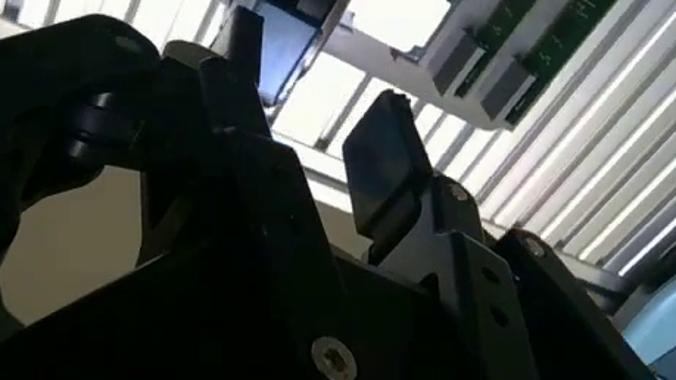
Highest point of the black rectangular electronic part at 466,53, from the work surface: 31 mm
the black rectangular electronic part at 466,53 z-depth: 318 mm
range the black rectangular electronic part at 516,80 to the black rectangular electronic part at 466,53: 36 mm
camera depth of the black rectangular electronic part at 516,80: 327 mm
